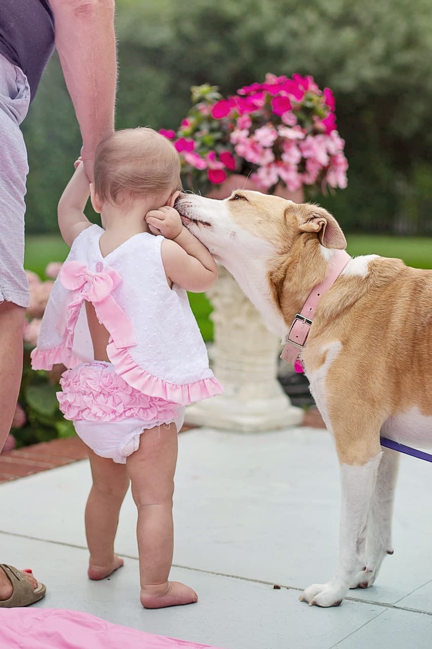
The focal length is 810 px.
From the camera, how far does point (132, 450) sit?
101 inches

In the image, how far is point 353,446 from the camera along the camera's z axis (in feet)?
8.48

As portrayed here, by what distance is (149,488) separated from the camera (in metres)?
2.56

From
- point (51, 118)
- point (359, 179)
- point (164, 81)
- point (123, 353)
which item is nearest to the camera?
point (123, 353)

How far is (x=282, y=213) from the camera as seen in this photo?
2791mm

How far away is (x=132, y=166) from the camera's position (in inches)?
101

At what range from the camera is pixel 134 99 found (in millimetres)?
17359

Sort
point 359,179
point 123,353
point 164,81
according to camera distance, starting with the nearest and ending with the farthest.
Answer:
point 123,353 < point 164,81 < point 359,179

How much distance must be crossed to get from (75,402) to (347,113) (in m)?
20.7

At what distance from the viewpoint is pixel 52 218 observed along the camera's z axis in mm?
13328

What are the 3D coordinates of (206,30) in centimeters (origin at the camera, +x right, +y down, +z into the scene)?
(-24, -743, 2059)

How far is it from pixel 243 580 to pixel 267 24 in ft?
62.6

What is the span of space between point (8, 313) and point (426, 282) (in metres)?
1.33

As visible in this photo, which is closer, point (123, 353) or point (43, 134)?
point (123, 353)

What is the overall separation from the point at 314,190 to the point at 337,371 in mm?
2974

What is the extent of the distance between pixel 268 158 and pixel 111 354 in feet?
9.08

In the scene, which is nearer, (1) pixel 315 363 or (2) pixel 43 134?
(1) pixel 315 363

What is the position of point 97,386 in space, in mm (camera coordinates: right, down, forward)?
(-377, 197, 2590)

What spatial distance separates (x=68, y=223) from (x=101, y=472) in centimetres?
87

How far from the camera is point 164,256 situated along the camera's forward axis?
257 centimetres

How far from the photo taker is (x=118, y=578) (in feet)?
9.42

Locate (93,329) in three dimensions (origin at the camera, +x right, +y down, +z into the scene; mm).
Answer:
(-405, 18, 2703)

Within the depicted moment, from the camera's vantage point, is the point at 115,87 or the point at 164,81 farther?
the point at 164,81
